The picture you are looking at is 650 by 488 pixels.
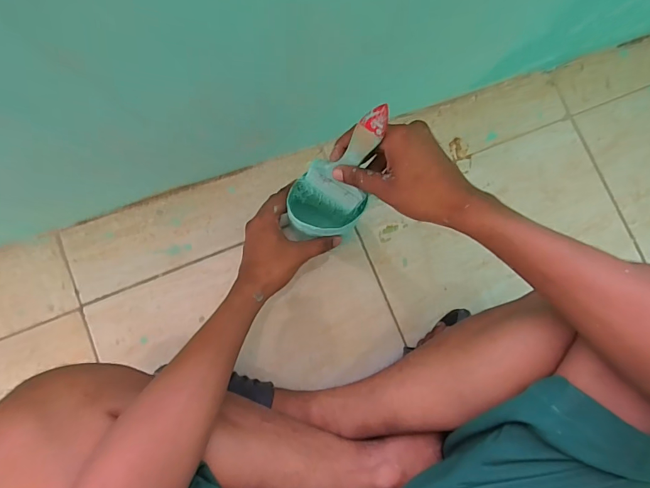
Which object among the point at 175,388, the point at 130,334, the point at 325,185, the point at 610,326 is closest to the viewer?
the point at 610,326

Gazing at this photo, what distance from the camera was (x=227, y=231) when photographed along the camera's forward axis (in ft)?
1.872

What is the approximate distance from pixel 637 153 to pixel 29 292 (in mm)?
914

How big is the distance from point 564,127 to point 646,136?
0.410 ft

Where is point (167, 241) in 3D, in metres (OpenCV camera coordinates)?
(-0.221, -0.004, 0.556)

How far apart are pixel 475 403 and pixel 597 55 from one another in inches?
24.30

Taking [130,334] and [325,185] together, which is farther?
[130,334]

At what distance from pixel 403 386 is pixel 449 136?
389 millimetres

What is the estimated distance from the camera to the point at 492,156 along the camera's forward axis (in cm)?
62.2

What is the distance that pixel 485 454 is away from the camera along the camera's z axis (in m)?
0.374

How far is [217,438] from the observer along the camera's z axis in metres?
0.376

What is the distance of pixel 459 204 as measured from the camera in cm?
33.8

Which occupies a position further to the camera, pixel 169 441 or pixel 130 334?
pixel 130 334

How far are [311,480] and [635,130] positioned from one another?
0.698 m

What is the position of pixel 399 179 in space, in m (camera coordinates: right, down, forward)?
(0.068, -0.058, 0.359)

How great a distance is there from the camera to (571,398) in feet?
1.128

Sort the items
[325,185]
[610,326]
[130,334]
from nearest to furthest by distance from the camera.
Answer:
[610,326] < [325,185] < [130,334]

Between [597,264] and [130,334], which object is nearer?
[597,264]

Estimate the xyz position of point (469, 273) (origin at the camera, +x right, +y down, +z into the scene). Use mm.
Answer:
(211, 43, 577)

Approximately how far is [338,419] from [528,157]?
1.605ft

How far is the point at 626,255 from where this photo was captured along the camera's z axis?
1.986 ft

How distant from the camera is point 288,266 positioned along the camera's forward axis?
1.474 feet

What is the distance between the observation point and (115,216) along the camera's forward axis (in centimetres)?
56.5
